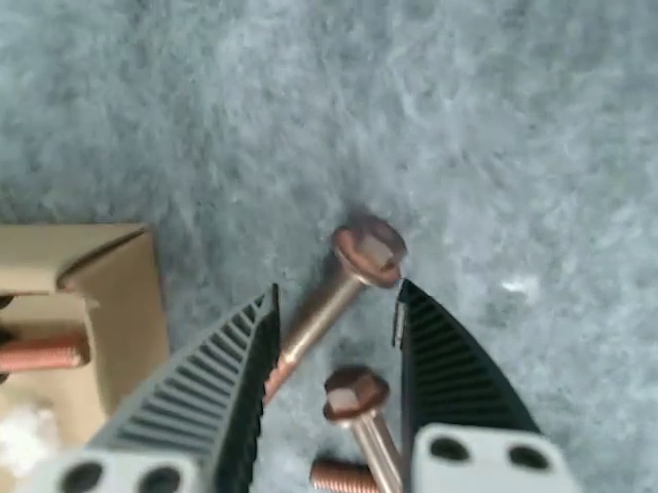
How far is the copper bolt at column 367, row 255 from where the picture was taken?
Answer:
0.118 meters
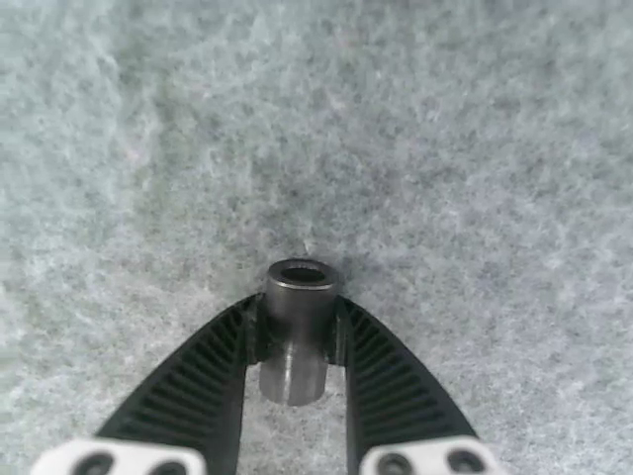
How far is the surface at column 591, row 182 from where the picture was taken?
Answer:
0.109 meters
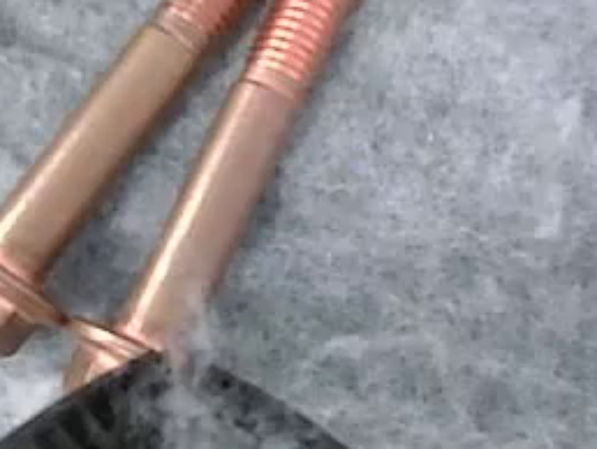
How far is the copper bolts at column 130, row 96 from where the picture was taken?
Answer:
0.130 meters
